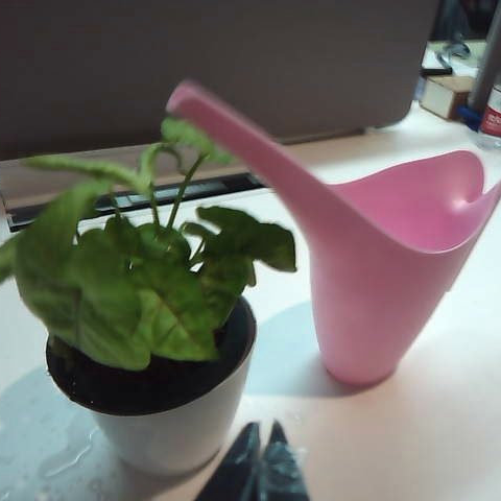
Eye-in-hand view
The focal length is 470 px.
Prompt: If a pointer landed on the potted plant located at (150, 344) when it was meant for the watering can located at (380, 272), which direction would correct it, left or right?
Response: right

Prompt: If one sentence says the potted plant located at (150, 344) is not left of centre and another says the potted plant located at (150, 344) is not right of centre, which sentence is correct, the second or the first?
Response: the second

